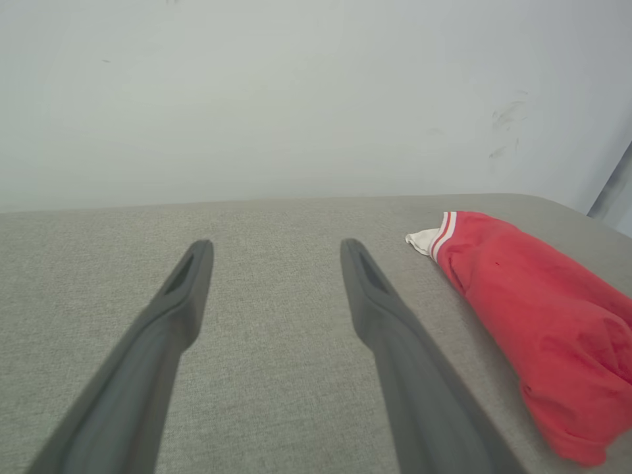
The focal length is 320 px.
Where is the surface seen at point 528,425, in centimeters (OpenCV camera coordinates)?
(14.4, 12.8, 22.6)

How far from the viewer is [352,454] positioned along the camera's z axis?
0.627 feet

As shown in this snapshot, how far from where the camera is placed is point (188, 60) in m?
0.490

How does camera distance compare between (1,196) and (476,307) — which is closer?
(476,307)

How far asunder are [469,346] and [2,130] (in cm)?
69.3

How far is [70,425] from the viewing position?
0.050 meters

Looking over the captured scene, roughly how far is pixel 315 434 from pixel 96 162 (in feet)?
1.831

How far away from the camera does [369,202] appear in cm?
49.7

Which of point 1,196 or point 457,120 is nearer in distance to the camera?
point 1,196

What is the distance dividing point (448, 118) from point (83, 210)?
71.5 cm

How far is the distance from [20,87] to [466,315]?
0.665 metres

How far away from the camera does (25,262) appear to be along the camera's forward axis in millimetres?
275

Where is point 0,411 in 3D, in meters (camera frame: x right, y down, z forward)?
(-0.187, 0.105, 0.168)

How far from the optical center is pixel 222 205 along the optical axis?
431mm

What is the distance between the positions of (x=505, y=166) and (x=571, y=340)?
0.761 meters

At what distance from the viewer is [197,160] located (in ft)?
1.897

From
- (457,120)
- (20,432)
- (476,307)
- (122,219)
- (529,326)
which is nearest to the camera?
(20,432)

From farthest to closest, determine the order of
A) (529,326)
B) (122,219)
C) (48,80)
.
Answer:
(48,80) → (122,219) → (529,326)

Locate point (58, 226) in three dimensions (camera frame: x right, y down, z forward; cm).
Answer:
(-29.6, -1.2, 33.9)

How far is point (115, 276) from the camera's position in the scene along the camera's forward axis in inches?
10.75

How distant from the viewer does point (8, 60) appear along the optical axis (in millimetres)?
405

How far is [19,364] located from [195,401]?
0.405 feet

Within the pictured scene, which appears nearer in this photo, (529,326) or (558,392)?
(558,392)
